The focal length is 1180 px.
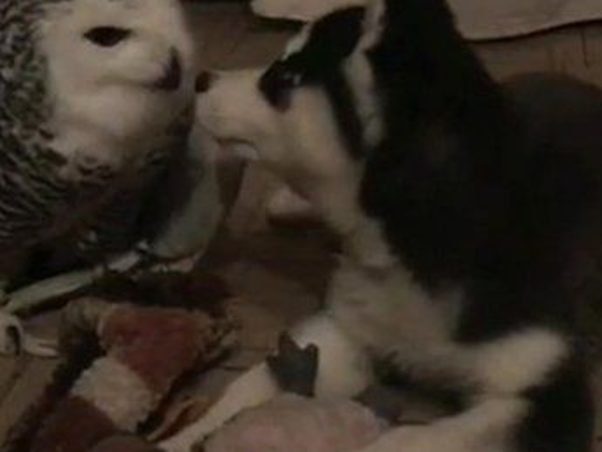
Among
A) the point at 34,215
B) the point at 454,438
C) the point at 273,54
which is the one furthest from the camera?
the point at 273,54

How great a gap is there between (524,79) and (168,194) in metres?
0.49

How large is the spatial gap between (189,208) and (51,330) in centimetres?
23

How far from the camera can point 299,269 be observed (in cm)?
161

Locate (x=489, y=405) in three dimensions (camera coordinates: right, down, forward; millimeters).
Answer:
(179, 171, 1131)

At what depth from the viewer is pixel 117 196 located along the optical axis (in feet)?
4.63

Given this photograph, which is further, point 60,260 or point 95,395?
point 60,260

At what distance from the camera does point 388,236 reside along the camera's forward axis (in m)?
1.13

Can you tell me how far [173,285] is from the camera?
143 centimetres

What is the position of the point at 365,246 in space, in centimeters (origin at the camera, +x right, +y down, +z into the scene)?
(6, 2, 115)

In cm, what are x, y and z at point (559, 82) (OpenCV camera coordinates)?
(33, -18, 153)

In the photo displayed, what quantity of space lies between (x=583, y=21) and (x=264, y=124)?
151cm

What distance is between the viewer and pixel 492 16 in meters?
2.47

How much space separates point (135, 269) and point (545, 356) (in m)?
0.57

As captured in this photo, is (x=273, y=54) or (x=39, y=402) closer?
(x=39, y=402)

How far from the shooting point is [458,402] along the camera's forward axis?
124cm

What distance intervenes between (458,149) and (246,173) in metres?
0.80

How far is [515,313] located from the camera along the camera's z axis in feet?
3.77

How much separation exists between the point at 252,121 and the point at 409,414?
364 mm

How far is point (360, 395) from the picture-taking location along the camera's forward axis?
126 centimetres

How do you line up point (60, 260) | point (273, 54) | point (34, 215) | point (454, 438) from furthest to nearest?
point (273, 54) → point (60, 260) → point (34, 215) → point (454, 438)

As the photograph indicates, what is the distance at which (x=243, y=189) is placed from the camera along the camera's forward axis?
6.00ft
